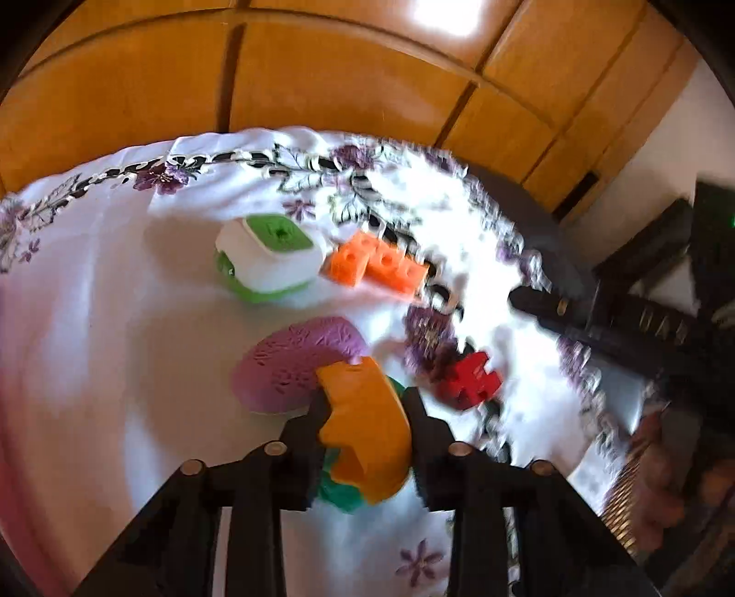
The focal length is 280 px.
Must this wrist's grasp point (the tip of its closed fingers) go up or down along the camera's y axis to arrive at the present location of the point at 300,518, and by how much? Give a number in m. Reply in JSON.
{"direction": "down", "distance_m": 0.063}

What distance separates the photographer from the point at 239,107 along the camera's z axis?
0.27 meters

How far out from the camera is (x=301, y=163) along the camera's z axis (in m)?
0.25

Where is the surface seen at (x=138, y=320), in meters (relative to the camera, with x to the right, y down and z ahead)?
(-0.135, 0.000, 0.128)

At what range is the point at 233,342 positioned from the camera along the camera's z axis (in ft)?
0.48

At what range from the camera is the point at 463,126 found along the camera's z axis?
42.6cm

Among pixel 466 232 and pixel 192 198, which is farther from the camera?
pixel 466 232

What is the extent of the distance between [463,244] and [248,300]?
8.72 inches

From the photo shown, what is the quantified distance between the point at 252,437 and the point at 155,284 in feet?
0.37

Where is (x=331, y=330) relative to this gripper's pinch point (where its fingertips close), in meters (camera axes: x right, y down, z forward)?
(-0.018, -0.030, 0.018)

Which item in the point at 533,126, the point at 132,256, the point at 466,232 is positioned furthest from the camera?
the point at 533,126

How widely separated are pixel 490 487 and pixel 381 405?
2.00 inches

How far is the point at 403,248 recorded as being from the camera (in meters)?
0.24

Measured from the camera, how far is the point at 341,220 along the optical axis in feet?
0.76

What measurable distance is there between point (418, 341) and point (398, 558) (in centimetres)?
14.2

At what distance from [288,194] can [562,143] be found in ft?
2.65

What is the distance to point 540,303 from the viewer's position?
0.436ft

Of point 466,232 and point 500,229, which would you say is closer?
point 466,232

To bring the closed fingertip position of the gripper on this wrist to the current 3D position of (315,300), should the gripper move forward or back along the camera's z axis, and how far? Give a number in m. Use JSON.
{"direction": "forward", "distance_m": 0.051}

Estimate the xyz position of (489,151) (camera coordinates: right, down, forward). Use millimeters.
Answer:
(280, -382, 508)

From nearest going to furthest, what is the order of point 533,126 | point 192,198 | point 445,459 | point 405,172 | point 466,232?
point 445,459 < point 192,198 < point 466,232 < point 405,172 < point 533,126

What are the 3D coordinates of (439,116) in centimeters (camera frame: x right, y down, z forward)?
(13.3, -36.5, 39.6)

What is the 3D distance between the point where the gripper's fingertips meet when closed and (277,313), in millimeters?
76

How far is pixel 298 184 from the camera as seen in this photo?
23.6cm

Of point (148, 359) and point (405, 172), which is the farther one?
point (405, 172)

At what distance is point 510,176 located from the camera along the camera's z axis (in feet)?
2.01

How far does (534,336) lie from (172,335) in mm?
298
